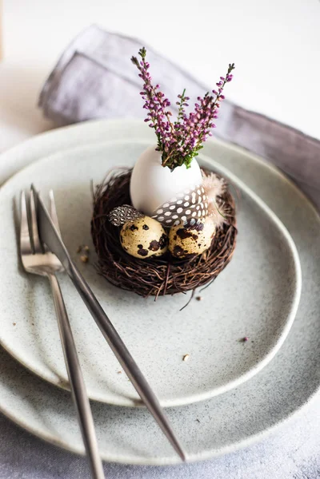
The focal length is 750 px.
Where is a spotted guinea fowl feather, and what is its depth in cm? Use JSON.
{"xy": [192, 203], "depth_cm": 44.1}
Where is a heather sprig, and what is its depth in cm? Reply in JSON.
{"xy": [186, 124], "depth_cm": 41.4}
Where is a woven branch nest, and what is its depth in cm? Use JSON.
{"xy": [154, 267], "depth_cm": 44.3}
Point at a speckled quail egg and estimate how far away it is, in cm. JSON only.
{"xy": [144, 238], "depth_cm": 43.6}
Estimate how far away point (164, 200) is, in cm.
44.4
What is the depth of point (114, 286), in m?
0.46
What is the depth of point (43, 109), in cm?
56.7
